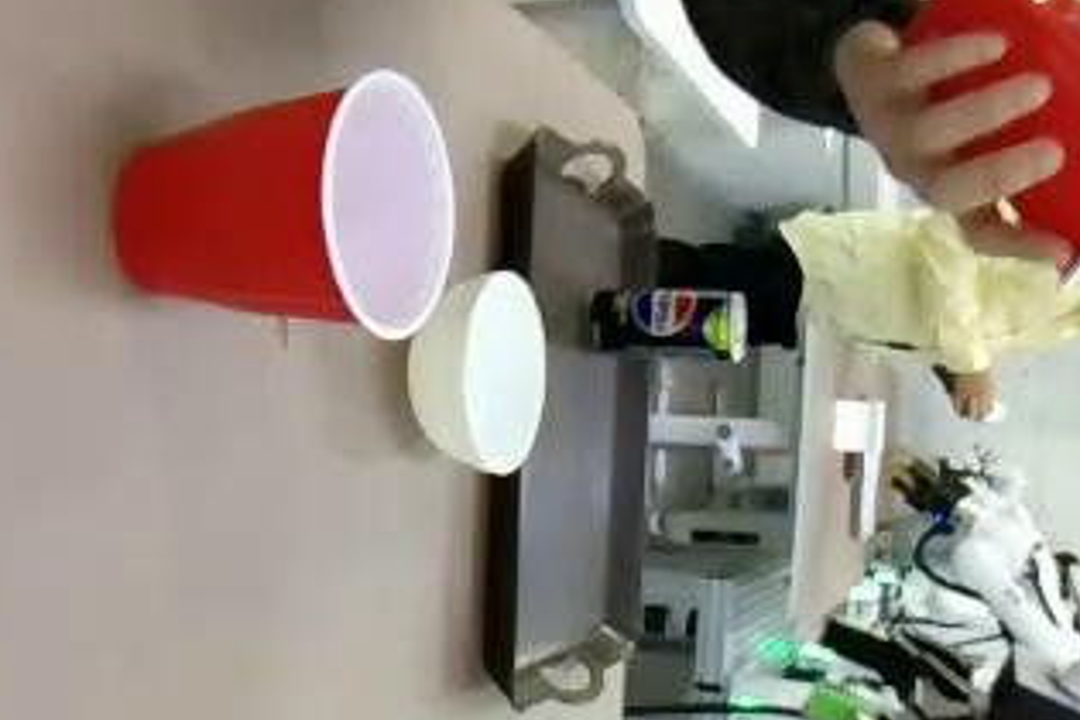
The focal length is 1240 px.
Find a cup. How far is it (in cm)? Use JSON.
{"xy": [303, 207], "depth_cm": 40.0}
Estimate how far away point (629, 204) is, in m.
0.974
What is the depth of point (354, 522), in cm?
64.8
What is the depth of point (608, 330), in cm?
93.4
